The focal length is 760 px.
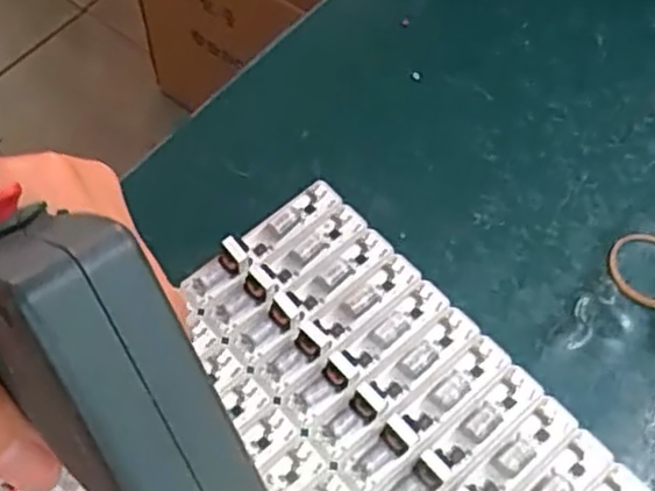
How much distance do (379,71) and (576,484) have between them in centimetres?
18.9

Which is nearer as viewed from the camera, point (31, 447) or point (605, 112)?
point (31, 447)

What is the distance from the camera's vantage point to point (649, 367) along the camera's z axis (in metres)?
0.291

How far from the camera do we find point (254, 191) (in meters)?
0.317

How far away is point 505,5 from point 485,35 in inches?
0.88

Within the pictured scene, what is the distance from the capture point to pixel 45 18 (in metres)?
1.386

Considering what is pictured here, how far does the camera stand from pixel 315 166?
0.324m

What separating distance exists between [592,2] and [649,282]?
0.149m

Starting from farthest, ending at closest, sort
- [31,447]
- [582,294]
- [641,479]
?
[582,294] → [641,479] → [31,447]

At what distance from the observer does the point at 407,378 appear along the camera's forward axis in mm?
281

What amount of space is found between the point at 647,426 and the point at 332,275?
0.121 metres

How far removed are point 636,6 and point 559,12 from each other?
0.146ft

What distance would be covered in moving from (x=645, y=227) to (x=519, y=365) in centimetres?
8.1

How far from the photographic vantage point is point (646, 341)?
0.295 meters

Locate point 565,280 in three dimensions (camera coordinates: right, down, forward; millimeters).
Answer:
(91, 13, 305)

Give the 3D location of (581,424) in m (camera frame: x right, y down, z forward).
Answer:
(0.087, 0.062, 0.277)

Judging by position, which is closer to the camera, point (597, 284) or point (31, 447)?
point (31, 447)

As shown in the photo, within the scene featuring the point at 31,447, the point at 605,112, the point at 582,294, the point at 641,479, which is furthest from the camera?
the point at 605,112

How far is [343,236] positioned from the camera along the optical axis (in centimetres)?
30.9

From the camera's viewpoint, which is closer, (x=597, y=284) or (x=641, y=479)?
(x=641, y=479)

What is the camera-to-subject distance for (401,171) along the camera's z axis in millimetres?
322

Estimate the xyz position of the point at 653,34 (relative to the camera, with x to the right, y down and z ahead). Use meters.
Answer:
(0.150, -0.099, 0.370)

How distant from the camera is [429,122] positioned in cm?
33.5
